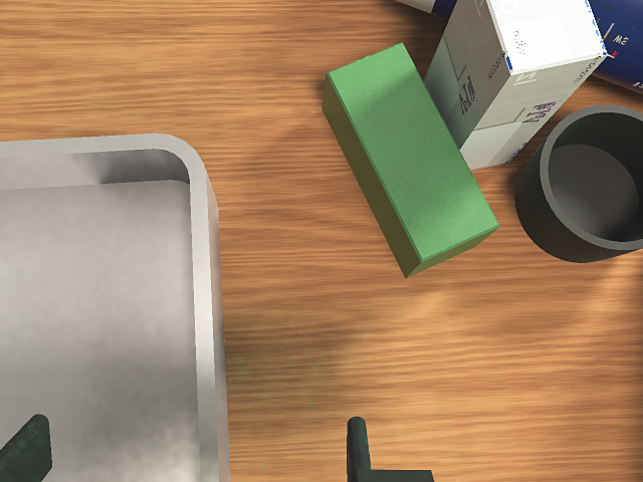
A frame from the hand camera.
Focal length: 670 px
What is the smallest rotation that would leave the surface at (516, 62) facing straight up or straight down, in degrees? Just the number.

1

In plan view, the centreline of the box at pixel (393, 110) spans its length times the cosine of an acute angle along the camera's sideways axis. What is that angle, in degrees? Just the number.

65

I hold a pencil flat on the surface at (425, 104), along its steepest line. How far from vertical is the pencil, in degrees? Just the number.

90

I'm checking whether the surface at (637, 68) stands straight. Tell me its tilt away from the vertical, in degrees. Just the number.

7

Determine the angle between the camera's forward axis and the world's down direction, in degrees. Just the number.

14

